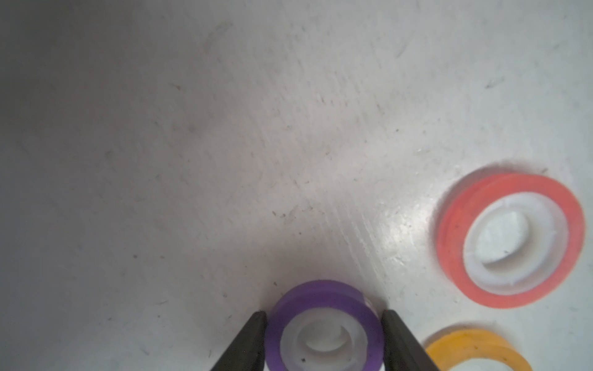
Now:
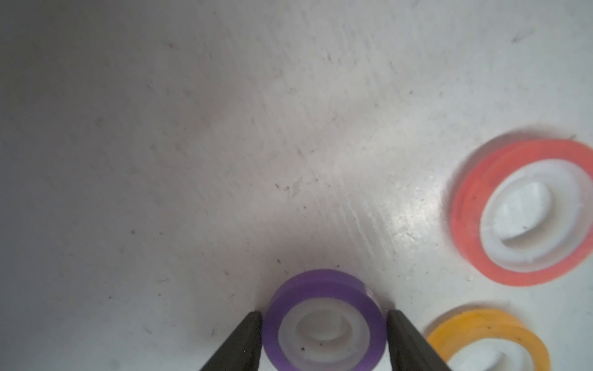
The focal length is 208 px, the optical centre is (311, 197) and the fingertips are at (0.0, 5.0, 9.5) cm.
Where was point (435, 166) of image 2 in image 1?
[420, 196]
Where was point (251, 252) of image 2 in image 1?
[248, 275]
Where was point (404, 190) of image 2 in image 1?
[392, 218]
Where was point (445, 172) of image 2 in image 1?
[430, 201]
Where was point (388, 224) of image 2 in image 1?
[379, 249]
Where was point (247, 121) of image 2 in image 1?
[246, 154]
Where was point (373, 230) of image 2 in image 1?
[365, 254]
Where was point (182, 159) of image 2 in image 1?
[185, 188]
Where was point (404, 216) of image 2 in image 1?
[393, 241]
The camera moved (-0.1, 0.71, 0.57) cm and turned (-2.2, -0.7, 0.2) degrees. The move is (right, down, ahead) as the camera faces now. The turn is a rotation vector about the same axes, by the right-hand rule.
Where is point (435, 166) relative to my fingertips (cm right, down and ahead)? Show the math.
Match in image 1: (420, 196)
Lens distortion: small, but non-square pixels can throw off triangulation
Estimated depth: about 7.8 cm
Right of the camera = (x - centre x) * depth / focal length = (435 - 311) * 7.8 / 208 = 4.6 cm
Down from the camera = (y - centre y) * depth / focal length = (166 - 197) * 7.8 / 208 = -1.2 cm
Offset = (right, down, depth) - fingertips = (4.6, -1.2, 7.8) - (0.0, 5.0, 9.5) = (4.6, -6.2, -1.7) cm
Between the fingers? no
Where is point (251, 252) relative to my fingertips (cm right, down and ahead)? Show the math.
Match in image 1: (248, 275)
Lens distortion: small, but non-square pixels can throw off triangulation
Estimated depth: about 8.8 cm
Right of the camera = (x - centre x) * depth / focal length = (251 - 311) * 8.8 / 208 = -2.5 cm
Down from the camera = (y - centre y) * depth / focal length = (252 - 197) * 8.8 / 208 = 2.3 cm
Offset = (right, down, depth) - fingertips = (-2.5, 2.3, 8.8) - (0.0, 5.0, 9.5) = (-2.5, -2.7, -0.7) cm
Between the fingers? no
